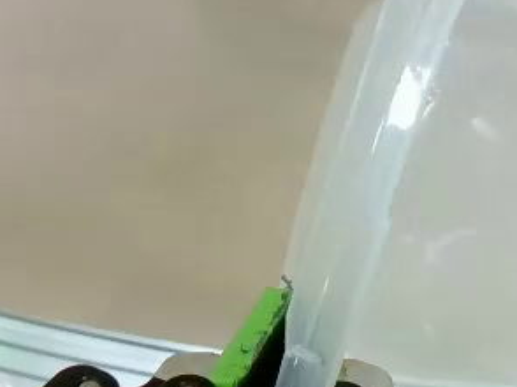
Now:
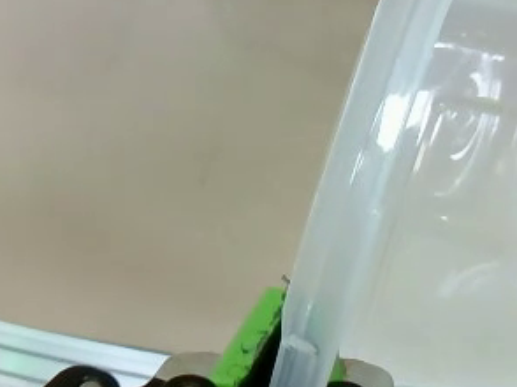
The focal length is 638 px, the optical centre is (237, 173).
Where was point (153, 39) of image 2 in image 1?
[150, 24]
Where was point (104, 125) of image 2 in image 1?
[96, 109]
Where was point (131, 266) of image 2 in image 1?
[117, 255]
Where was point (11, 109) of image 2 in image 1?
[2, 89]
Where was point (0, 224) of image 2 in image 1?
out of view
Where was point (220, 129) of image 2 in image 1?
[213, 117]
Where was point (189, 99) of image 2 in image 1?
[183, 86]
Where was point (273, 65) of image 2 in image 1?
[269, 55]
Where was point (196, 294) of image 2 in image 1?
[182, 286]
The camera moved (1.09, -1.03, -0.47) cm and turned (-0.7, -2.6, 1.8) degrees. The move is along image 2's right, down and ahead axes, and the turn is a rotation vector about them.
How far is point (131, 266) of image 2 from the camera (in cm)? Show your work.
Same point in image 1: (117, 255)
Lens distortion: small
With the camera's turn undone = (117, 255) rotated by (0.7, 2.6, -1.8) degrees = (149, 250)
Disparity in x = 149 − 131 = 18 px
Pixels from centre = 149 − 237 = -88 px
Depth = (focal length × move right − pixels from centre × move ahead) ÷ disparity = (638 × 1.09 − (-88) × (-0.47)) ÷ 18 = (695.42 − 41.36) ÷ 18 = 654.06 ÷ 18 = 36.3 cm
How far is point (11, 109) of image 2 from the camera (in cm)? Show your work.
Same point in image 1: (2, 89)
Lens distortion: too large to triangulate
Estimated depth ≈ 33.0 cm
